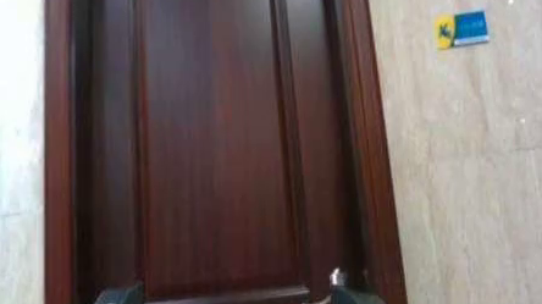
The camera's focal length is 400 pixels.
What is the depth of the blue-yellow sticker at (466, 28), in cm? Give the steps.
Physical span ~ 12.2 cm
Opposite edges: (436, 33), (487, 26)
Span in the image = sqrt((487 - 436)**2 + (33 - 26)**2) = 51 px
Distance = focal length * physical span / span in the image = 400 * 12.2 / 51 = 95.7 cm
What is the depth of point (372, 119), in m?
0.931
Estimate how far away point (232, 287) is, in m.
1.010
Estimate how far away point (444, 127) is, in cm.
93.1
